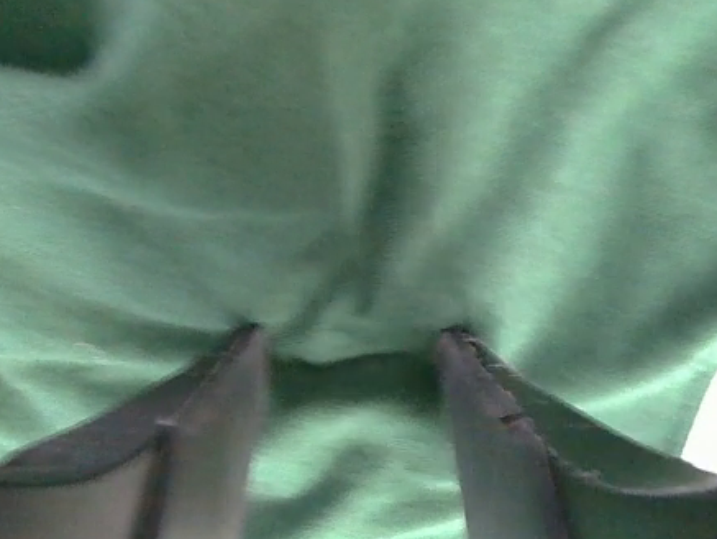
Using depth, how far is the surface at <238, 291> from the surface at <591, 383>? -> Measured point to point, the surface at <238, 291> and the surface at <591, 383> are 0.083 m apart.
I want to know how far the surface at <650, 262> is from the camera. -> The surface at <650, 262> appears at a camera distance of 0.132 m.
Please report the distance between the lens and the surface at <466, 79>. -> From where the picture was taken, the surface at <466, 79> is about 0.109 m away.
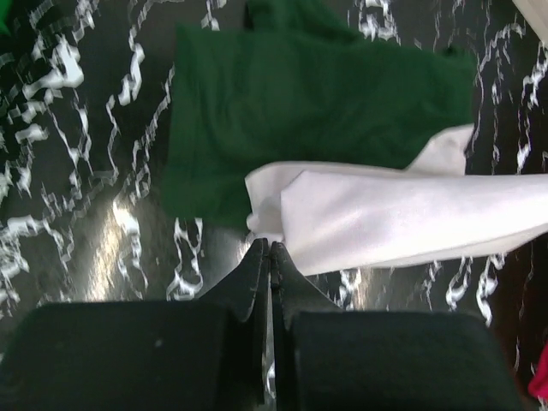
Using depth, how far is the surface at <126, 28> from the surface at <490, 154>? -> Measured point to point, the surface at <126, 28> and the surface at <490, 154> are 0.399 m apart.
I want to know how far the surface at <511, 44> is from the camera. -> The surface at <511, 44> appears at a camera distance of 0.386 m.
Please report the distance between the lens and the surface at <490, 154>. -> From where the picture was taken, the surface at <490, 154> is about 0.378 m away.
